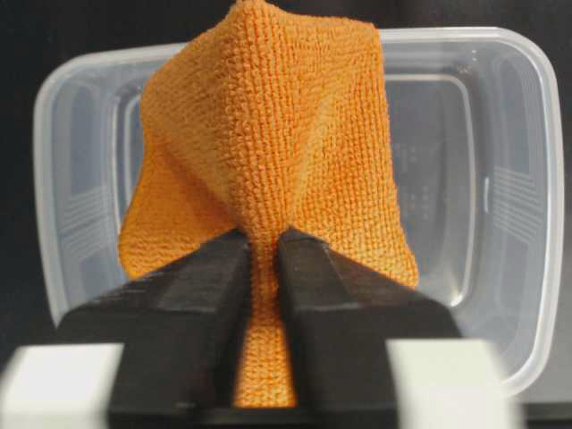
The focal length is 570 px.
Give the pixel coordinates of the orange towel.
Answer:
[267,152]

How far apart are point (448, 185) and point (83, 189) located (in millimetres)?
177

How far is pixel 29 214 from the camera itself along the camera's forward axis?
0.964 ft

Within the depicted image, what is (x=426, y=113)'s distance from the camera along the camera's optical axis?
0.283 m

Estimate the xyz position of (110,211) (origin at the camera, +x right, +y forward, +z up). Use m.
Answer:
(-0.083, 0.284, 0.000)

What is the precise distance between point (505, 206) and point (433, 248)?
1.64 inches

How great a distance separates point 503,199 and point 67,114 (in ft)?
0.672

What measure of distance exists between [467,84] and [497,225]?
0.231 feet

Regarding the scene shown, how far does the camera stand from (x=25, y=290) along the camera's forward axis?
301 mm

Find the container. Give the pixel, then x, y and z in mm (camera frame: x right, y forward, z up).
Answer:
(518, 180), at (112, 263, 14)

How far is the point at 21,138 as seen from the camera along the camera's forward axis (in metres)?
0.289

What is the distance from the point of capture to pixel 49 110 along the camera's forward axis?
0.234m

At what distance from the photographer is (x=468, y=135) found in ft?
0.919

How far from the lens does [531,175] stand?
253mm

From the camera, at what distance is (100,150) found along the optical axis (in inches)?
10.84

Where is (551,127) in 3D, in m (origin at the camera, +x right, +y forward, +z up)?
(0.110, 0.226, 0.033)
